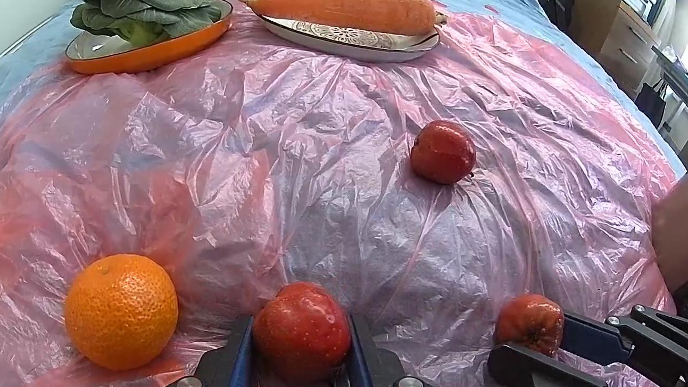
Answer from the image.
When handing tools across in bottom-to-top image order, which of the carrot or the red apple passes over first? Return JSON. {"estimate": "the red apple"}
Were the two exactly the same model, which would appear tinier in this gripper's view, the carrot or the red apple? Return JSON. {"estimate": "the carrot"}
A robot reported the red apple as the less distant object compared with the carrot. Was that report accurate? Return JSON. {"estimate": "yes"}
